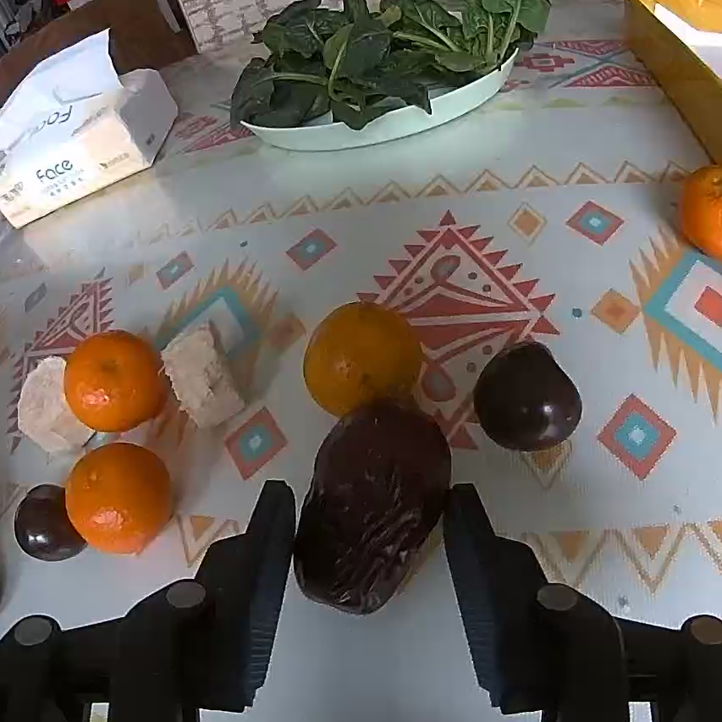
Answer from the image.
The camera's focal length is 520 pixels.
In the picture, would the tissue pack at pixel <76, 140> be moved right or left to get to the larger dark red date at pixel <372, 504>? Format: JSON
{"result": "right"}

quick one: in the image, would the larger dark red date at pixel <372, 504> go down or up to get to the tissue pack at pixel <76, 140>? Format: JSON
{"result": "up"}

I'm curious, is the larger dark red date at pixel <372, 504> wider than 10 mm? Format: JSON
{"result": true}

